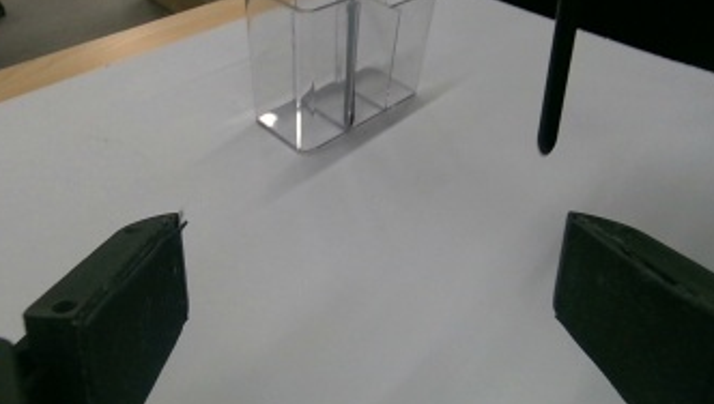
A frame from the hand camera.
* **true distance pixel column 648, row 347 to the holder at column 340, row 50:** 0.250 m
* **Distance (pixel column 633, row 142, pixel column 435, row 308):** 0.229 m
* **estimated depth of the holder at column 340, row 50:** 0.290 m
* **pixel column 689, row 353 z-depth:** 0.069 m
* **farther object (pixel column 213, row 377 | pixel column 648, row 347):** pixel column 213, row 377
